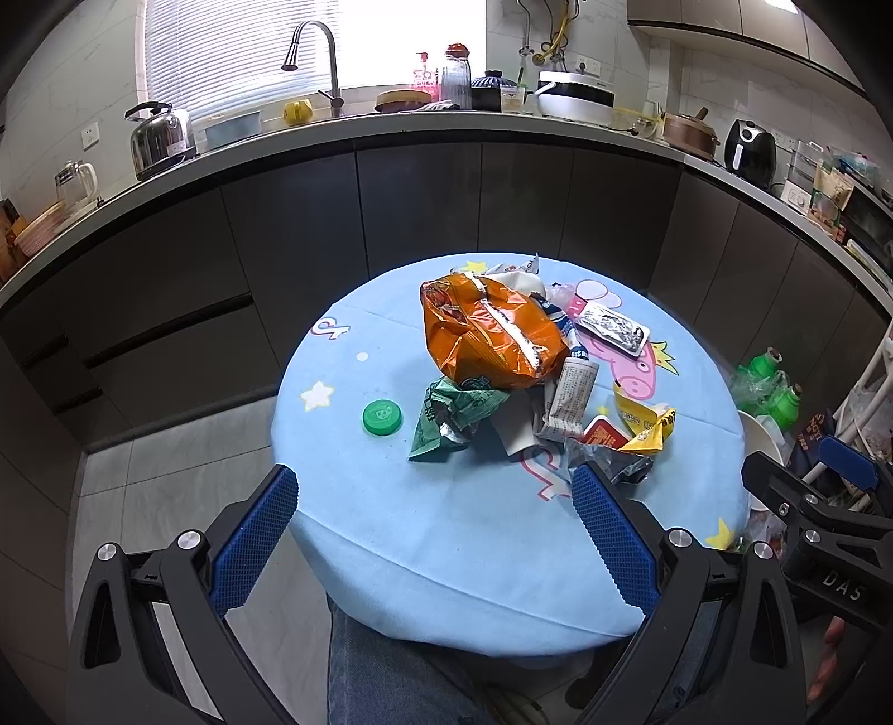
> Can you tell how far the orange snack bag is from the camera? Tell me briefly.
The orange snack bag sits about 289 millimeters away.
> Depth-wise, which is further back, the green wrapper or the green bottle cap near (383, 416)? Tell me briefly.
I think the green bottle cap.
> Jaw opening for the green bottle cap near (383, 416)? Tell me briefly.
Best guess: 37 millimeters.
